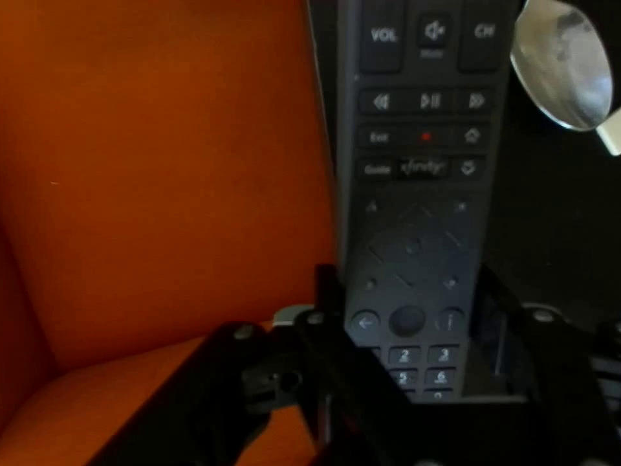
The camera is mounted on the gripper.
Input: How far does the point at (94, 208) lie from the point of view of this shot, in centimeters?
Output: 67.0 cm
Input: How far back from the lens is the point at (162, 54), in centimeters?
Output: 62.9 cm
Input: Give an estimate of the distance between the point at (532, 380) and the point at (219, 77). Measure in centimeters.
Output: 61.5 cm
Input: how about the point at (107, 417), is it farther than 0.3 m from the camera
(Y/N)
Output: Y
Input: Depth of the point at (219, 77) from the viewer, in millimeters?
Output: 639 mm
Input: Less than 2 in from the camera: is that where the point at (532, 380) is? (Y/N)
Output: N
